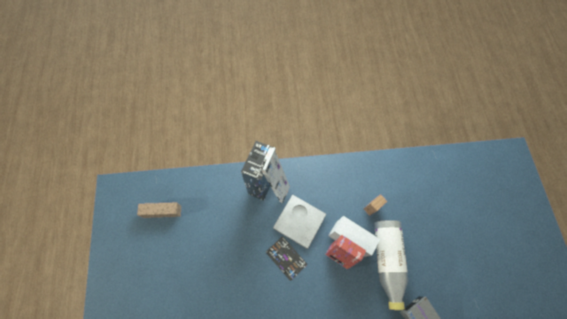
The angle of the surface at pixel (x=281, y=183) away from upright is 11 deg.
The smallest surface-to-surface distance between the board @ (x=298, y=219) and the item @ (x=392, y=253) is 4.4 inches.
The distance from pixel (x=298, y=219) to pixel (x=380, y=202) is 7.6 inches.
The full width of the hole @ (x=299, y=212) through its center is 1.4 inches.
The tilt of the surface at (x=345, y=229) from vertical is 90 deg.
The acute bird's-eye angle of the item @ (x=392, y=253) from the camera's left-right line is 90 deg.
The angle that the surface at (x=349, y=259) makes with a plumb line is 11 deg.
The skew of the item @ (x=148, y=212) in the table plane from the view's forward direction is 84 deg.
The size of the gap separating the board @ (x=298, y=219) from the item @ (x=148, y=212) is 8.7 inches.
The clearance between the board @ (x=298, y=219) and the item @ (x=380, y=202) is 3.7 inches.
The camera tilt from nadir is 20 deg.
